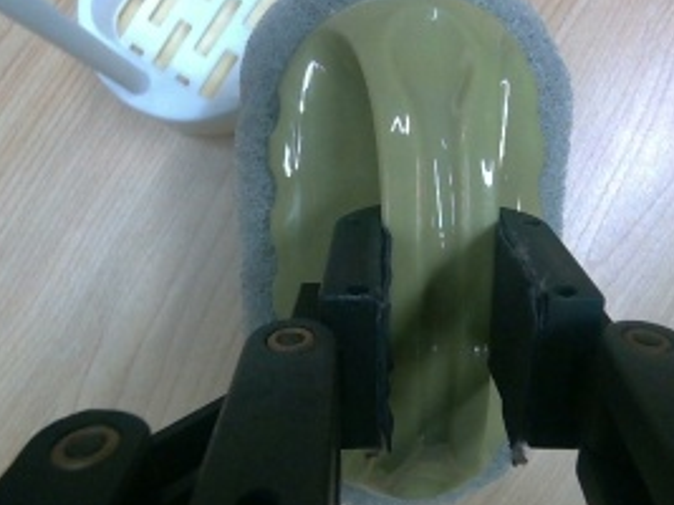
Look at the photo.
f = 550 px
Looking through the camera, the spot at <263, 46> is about five inches away.
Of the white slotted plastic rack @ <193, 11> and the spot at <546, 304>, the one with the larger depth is the white slotted plastic rack @ <193, 11>.
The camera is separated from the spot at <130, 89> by seven inches.
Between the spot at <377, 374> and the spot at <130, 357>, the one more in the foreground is the spot at <377, 374>.
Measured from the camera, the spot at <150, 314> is eight inches away.
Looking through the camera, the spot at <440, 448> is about four inches away.
